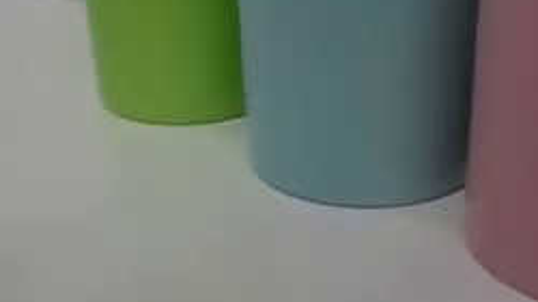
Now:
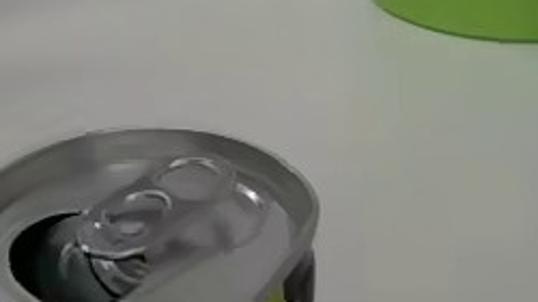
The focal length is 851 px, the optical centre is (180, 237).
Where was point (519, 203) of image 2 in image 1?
[164, 226]
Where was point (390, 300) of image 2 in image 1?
[76, 288]
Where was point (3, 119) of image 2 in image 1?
out of view
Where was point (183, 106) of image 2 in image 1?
out of view
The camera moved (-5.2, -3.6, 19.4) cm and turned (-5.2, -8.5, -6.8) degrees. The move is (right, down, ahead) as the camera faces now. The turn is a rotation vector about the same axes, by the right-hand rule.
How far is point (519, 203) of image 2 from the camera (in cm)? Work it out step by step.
Same point in image 1: (164, 226)
Lens distortion: small
With the camera's turn undone = (164, 226) rotated by (5.2, 8.5, 6.8) degrees = (297, 154)
Shift in x = 297 - 519 = -222 px
Pixels from centre = 297 - 180 = 117 px
Depth = (focal length × move right - pixels from centre × move ahead) / shift = (851 × (-5.2) - 117 × 19.4) / (-222) = (-4425.2 - 2269.8) / (-222) = -6695 / (-222) = 30.2 cm
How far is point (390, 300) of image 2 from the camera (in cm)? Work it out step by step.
Same point in image 1: (76, 288)
Lens distortion: small
With the camera's turn undone = (76, 288) rotated by (5.2, 8.5, 6.8) degrees = (202, 206)
Shift in x = 202 - 390 = -188 px
Pixels from centre = 202 - 180 = 22 px
Depth = (focal length × move right - pixels from centre × move ahead) / shift = (851 × (-5.2) - 22 × 19.4) / (-188) = (-4425.2 - 426.8) / (-188) = -4852 / (-188) = 25.8 cm
